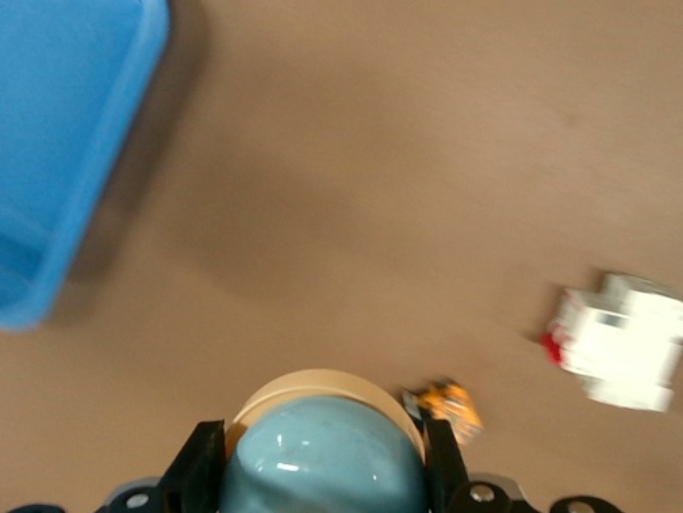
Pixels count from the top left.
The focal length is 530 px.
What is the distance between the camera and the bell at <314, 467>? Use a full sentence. The photo places the bell at <314, 467> at a depth of 0.134 meters.
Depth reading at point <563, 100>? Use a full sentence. Measured from the camera, point <563, 100> is 0.308 meters away.
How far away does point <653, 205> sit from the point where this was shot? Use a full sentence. Point <653, 205> lies at roughly 0.321 meters from the camera.
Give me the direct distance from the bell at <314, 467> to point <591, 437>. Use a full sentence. Between the bell at <314, 467> and point <591, 437>, the distance is 0.314 meters.
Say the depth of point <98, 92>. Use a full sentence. In camera coordinates, point <98, 92> has a depth of 0.336 meters.
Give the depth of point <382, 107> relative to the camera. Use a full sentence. The photo places point <382, 107> at a depth of 0.321 meters.
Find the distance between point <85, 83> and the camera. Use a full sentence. The camera is separated from point <85, 83> by 0.335 meters.
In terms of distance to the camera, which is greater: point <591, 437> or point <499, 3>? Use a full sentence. Comparing point <499, 3> and point <591, 437>, the more distant object is point <591, 437>.
